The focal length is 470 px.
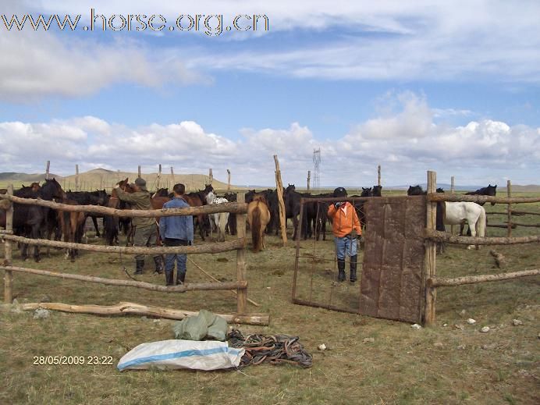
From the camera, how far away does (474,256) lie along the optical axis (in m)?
12.1

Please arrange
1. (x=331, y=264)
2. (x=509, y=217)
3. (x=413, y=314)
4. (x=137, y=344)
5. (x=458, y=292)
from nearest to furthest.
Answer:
(x=137, y=344), (x=413, y=314), (x=458, y=292), (x=331, y=264), (x=509, y=217)

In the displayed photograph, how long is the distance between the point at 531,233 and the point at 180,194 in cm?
1449

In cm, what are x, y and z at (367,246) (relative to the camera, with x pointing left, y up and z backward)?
(-147, -66, -707)

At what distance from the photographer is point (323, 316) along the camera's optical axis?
7.07 m

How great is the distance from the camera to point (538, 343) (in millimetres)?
5430

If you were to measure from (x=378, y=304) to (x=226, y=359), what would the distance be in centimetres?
297

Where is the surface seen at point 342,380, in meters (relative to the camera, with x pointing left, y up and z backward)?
(-0.73, -1.77, -4.64)

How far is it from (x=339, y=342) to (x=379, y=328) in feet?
2.74

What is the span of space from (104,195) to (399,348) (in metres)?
13.4

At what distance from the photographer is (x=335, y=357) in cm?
527

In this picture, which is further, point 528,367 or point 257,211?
point 257,211

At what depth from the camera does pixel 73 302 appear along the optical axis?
288 inches

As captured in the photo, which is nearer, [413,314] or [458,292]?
[413,314]

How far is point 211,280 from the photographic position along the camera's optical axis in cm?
965

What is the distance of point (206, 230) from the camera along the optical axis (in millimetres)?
16969

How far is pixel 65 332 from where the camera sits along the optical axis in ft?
18.9

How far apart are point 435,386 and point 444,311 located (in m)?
2.80

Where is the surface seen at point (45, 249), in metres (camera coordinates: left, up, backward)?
(6.29, -1.31, -13.09)

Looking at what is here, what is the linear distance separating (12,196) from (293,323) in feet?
15.8

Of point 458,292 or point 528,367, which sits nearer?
point 528,367

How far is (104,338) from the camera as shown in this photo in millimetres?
5617

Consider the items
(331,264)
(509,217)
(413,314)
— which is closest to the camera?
(413,314)
